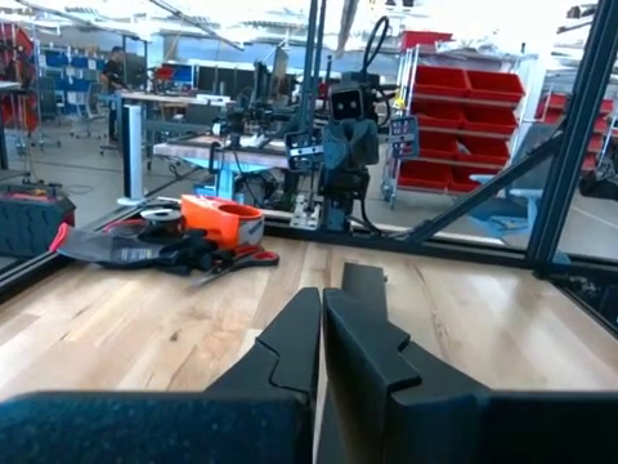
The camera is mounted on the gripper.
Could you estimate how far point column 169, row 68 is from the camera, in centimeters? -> about 407.7 centimeters
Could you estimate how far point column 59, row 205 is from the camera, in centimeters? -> about 277.9 centimeters
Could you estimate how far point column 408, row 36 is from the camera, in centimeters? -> about 386.3 centimeters
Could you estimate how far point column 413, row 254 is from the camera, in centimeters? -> about 74.0 centimeters
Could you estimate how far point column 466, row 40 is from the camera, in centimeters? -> about 390.7 centimeters
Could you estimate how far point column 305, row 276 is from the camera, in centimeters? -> about 61.0 centimeters
